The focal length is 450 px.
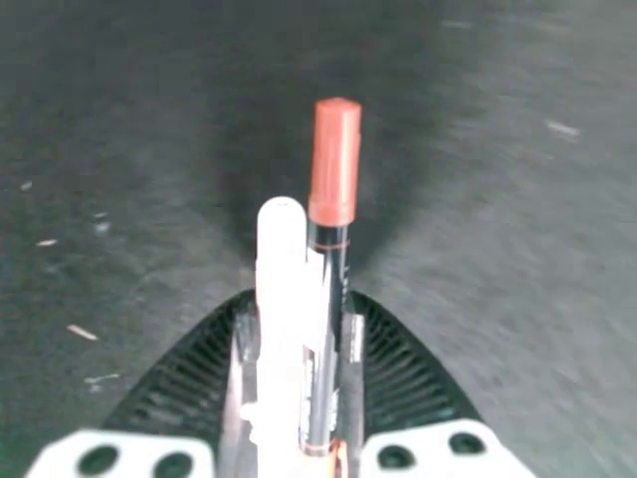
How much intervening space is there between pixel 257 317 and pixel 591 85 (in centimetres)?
11.8

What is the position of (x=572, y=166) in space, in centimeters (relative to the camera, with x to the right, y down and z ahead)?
(8.0, -2.1, 14.1)

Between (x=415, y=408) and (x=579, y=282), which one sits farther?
(x=579, y=282)

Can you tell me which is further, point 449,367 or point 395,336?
point 449,367

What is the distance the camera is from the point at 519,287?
153 mm

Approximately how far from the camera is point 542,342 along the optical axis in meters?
0.161

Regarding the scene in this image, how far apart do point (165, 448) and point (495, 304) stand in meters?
0.118

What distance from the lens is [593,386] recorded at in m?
0.170

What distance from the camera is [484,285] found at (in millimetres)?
152

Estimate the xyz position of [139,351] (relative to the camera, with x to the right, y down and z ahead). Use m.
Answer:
(-0.059, 0.039, 0.150)

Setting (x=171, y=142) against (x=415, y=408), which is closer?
(x=415, y=408)

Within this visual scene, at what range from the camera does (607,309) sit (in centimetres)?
15.9

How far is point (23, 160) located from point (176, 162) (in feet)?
0.139

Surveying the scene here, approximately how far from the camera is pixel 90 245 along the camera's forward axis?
13.7cm

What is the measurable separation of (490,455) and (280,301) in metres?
0.062

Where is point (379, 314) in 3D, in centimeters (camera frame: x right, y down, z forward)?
(1.7, 2.1, 11.9)

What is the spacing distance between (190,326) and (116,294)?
0.98 inches

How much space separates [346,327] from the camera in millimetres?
120

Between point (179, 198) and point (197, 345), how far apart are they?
0.048m

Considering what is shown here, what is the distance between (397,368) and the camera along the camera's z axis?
0.321ft

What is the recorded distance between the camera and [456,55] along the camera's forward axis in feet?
0.417
